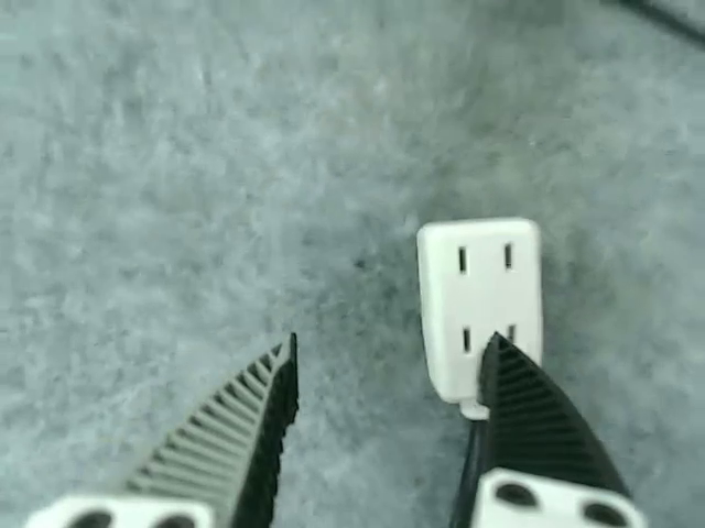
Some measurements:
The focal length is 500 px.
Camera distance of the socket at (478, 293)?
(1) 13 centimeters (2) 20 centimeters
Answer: 1
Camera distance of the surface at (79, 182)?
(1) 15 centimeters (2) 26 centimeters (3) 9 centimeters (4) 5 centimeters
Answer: 1
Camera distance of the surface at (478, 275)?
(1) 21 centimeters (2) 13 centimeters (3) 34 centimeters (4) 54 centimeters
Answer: 2
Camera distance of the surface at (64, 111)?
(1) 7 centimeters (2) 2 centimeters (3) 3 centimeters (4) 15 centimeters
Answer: 4
